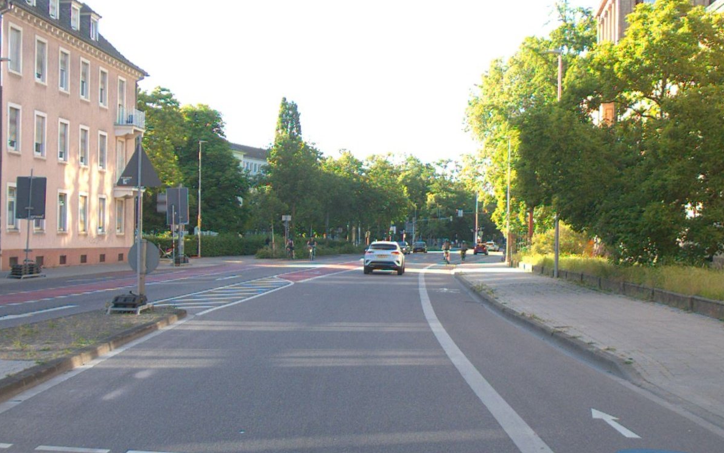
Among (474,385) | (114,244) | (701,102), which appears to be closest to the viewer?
(474,385)

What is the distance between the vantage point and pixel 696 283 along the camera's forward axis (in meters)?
21.7

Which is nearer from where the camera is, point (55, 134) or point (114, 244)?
point (55, 134)

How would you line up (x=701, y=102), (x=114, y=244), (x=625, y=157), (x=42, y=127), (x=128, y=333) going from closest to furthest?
(x=128, y=333) → (x=701, y=102) → (x=625, y=157) → (x=42, y=127) → (x=114, y=244)

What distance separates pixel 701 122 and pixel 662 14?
4.68 meters

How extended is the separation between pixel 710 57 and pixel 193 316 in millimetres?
19238

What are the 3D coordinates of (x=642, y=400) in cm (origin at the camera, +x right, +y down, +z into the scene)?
(291, 173, 1031)

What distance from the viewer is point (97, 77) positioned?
54.0 metres

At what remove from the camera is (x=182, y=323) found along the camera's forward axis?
1676 centimetres

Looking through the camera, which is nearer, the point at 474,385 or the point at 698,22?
the point at 474,385

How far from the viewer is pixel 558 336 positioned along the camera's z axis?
16.7m

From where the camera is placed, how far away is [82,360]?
35.9 feet

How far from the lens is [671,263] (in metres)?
26.6

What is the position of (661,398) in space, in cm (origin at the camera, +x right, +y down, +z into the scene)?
(321, 175, 1062)

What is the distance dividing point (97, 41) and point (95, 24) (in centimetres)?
99

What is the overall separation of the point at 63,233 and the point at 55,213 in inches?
49.2

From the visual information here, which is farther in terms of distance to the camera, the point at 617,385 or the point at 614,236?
the point at 614,236

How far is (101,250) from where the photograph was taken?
179ft

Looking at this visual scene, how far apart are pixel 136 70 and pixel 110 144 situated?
6.40m

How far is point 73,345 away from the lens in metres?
11.9

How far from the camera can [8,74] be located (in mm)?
43096

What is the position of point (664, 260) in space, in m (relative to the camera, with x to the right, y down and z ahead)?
(8.24, 0.89, 27.13)

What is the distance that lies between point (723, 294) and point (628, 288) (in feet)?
25.6
